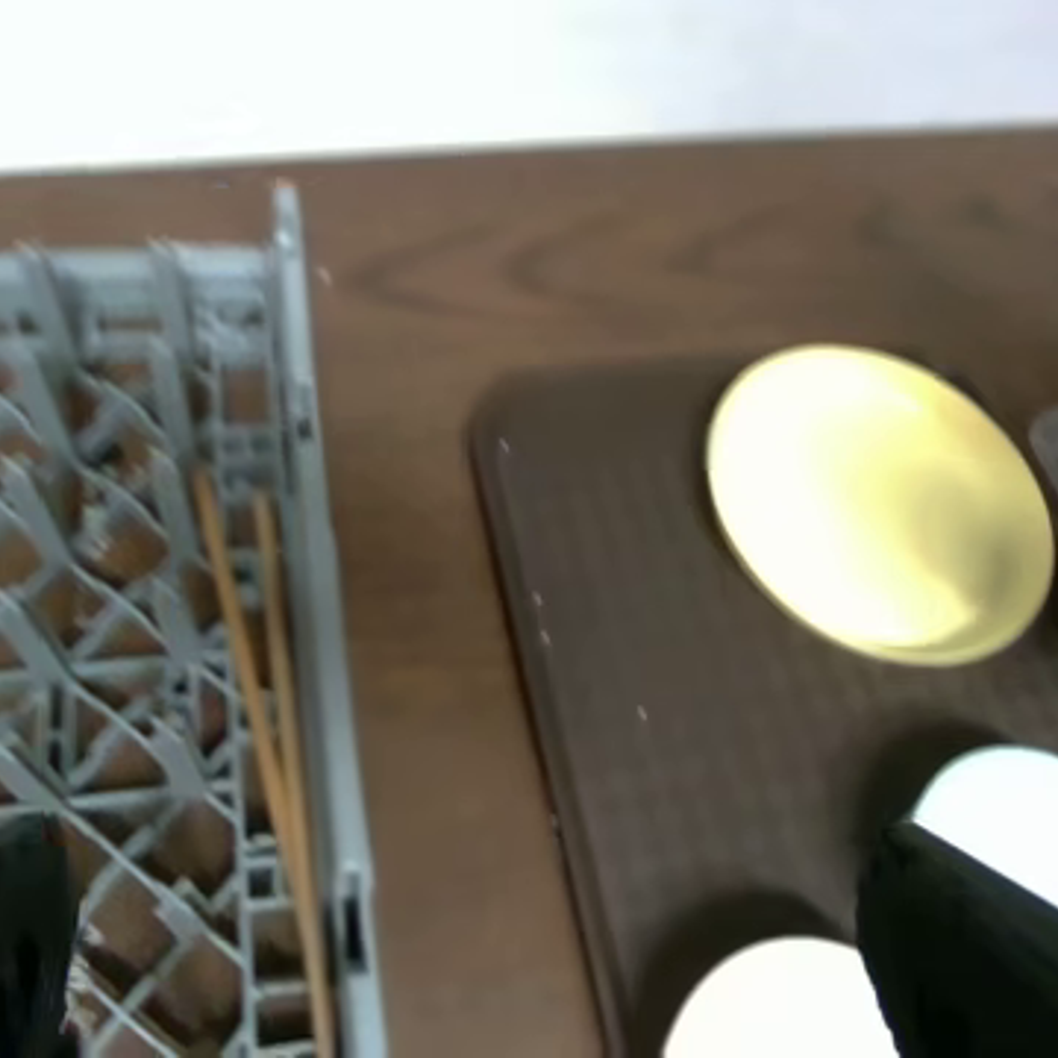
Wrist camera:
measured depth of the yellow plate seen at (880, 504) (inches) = 20
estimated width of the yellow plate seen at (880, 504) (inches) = 7
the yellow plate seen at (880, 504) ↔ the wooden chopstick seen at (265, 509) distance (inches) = 12
